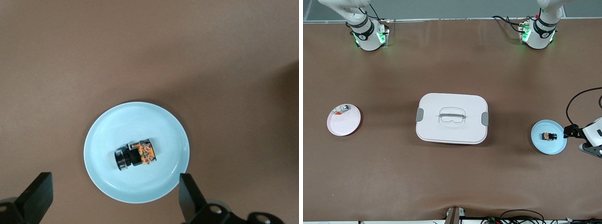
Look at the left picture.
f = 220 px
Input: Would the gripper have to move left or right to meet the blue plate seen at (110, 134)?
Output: Left
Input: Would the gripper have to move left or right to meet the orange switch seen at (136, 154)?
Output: Right
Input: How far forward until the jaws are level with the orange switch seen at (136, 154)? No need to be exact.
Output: 20 centimeters
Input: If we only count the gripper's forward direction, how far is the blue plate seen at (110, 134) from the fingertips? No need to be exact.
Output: 22 centimeters
